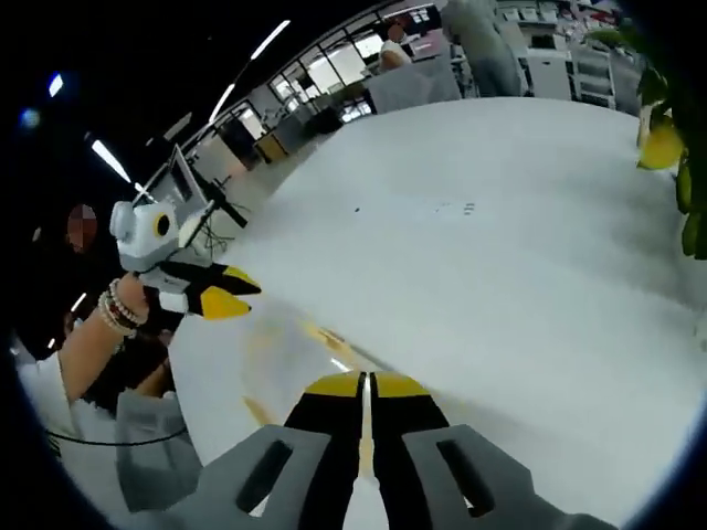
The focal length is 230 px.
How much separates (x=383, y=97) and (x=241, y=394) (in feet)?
4.413

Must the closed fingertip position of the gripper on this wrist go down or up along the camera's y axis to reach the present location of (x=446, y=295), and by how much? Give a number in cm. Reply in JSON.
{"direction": "up", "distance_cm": 2.5}

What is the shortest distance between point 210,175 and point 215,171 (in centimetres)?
15.7

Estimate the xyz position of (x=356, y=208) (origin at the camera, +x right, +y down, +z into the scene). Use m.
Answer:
(-0.013, -0.118, 0.447)

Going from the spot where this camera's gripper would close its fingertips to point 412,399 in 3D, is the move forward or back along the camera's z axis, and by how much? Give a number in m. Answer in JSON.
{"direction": "back", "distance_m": 0.046}

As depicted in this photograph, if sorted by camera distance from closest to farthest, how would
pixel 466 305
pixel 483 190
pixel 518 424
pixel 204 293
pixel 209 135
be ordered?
1. pixel 518 424
2. pixel 204 293
3. pixel 466 305
4. pixel 483 190
5. pixel 209 135

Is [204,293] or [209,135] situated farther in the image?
[209,135]

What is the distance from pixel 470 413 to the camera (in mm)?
166

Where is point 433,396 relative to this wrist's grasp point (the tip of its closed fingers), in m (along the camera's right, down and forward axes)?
(0.056, 0.067, 0.064)

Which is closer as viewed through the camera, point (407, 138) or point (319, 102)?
point (407, 138)

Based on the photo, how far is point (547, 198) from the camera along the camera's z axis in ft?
0.817

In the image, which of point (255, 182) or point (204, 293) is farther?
point (255, 182)

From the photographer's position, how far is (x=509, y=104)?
1.525 feet

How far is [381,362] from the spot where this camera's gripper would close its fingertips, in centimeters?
12.2

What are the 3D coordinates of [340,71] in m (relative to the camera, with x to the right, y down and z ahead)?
(-0.517, -4.619, 4.005)

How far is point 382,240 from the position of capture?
0.354 metres

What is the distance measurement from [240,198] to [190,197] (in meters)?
3.914

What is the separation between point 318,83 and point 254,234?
5675 millimetres

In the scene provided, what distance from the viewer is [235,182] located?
471.1cm

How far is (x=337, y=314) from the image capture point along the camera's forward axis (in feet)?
1.016

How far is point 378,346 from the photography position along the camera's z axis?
0.254 meters

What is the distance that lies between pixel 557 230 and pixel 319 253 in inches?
14.84

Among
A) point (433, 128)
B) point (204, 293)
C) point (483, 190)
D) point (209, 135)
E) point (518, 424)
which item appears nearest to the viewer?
point (518, 424)

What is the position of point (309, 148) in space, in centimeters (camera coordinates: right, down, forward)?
(-101.4, -230.0, 397.9)

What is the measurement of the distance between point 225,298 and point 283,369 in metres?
0.155

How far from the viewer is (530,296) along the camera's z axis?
199 mm

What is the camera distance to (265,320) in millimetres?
374
